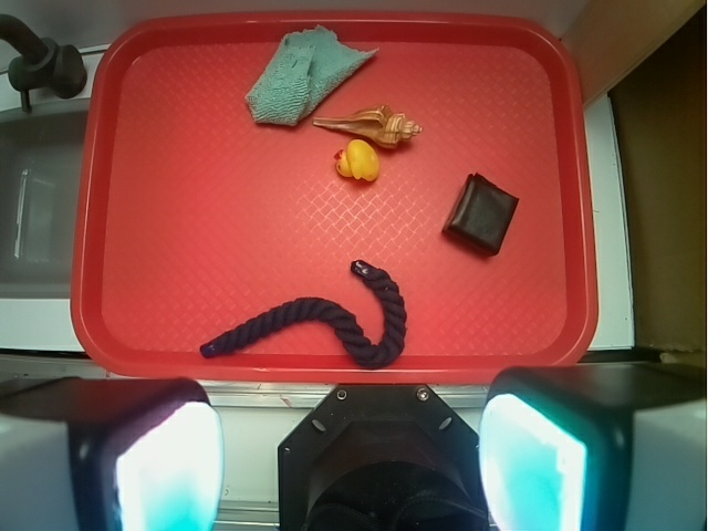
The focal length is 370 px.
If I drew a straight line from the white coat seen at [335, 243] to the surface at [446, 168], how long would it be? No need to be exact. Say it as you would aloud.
white coat not visible
What's the length of the vector from the surface at [227, 61] to the seashell seen at [374, 127]? No need to be exact. Say it as you would aloud.
twelve centimetres
